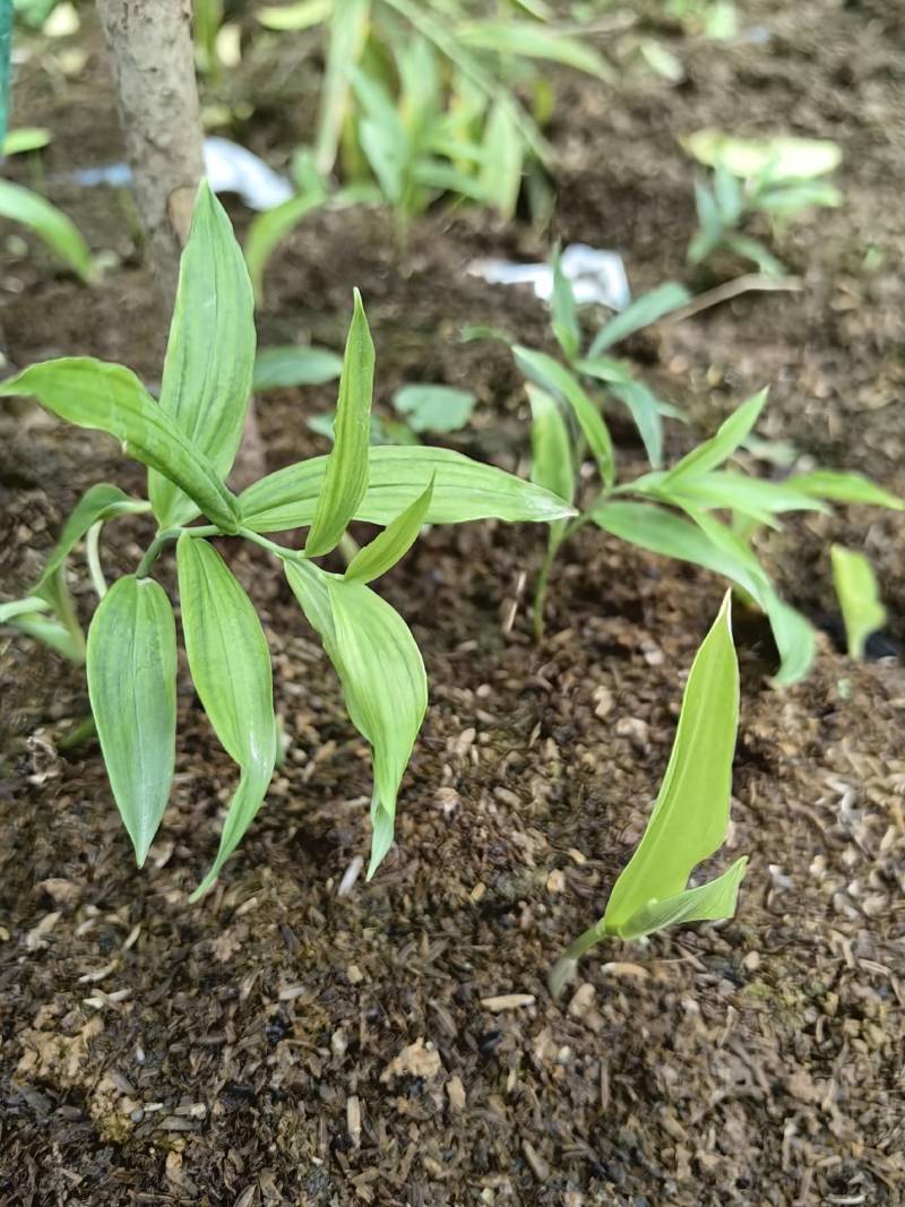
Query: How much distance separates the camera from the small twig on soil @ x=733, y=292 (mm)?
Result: 600
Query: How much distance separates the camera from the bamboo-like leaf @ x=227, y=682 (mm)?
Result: 326
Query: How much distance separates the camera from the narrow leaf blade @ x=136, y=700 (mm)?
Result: 332
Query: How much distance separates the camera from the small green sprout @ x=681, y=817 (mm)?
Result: 321
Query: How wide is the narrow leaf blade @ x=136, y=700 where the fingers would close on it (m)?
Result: 0.019
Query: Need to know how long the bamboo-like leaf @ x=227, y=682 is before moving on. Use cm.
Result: 7.9
